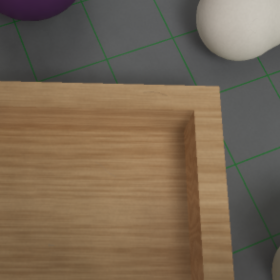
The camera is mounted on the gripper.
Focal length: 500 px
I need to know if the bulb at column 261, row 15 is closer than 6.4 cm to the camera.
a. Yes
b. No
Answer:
b
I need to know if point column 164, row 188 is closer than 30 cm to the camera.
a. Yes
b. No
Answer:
a
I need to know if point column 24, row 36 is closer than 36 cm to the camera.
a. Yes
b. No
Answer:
a
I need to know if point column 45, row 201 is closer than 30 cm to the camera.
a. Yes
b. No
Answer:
a
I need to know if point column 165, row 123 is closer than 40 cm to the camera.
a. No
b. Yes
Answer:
b
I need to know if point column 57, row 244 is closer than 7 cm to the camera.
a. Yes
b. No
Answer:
b
